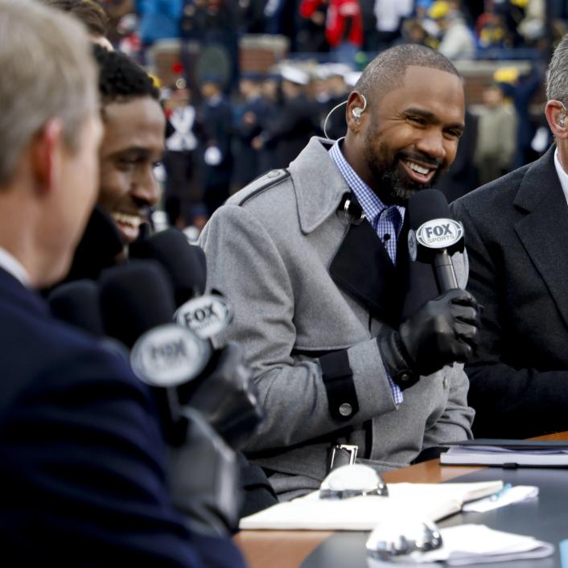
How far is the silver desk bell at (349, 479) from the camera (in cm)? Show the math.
Edges: (318, 491), (387, 487)
Physical span ≈ 13.6 cm
Apparent span = √((387 − 318)² + (491 − 487)²) = 69 px
Focal length ≈ 1320 px
Distance = focal length × physical span ÷ apparent span = 1320 × 13.6 ÷ 69 = 260.2 cm
